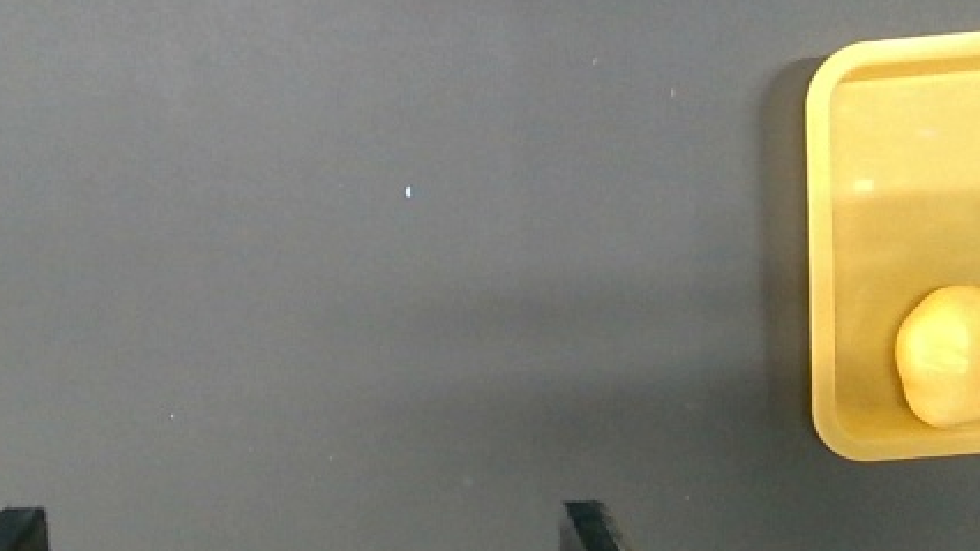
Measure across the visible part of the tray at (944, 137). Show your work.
True size ≈ 26.2 cm
Opposite edges: (949, 36), (958, 453)
Apparent size = √((958 − 949)² + (453 − 36)²) = 417 px
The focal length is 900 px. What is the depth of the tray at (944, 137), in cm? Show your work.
Distance = focal length × true size / apparent size = 900 × 26.2 / 417 = 56.5 cm
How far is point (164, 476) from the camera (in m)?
0.605
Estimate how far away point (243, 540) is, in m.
0.610
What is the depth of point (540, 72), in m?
0.562
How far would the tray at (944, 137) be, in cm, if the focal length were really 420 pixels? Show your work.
Distance = focal length × true size / apparent size = 420 × 26.2 / 417 = 26.4 cm
